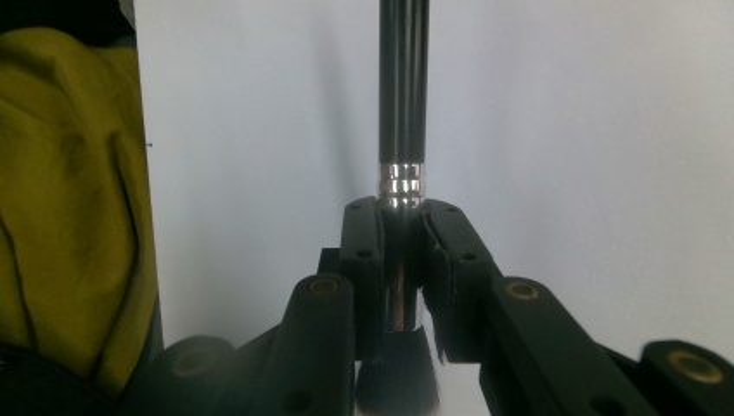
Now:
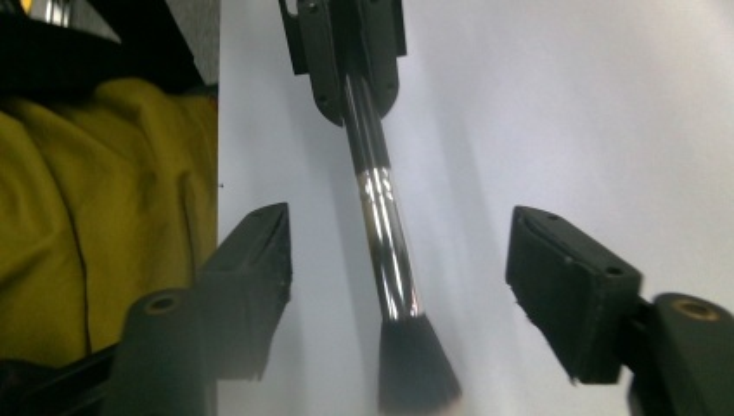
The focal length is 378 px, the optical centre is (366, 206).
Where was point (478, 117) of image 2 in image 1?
hidden
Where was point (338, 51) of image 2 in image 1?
moved
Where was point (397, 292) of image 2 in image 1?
moved
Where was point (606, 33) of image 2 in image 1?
out of view
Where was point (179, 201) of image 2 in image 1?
[111, 164]
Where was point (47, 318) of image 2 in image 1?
out of view
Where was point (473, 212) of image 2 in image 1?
hidden
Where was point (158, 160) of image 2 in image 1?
[82, 120]
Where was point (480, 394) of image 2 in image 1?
hidden
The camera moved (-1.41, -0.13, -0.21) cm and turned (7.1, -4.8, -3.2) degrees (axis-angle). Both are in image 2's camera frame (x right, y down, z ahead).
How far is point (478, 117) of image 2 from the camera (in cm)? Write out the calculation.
Match in image 1: hidden, so can't triangulate
Estimated depth ≈ 18.8 cm
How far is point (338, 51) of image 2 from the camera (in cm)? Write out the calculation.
Match in image 1: it moved, so can't triangulate
Estimated depth ≈ 12.3 cm
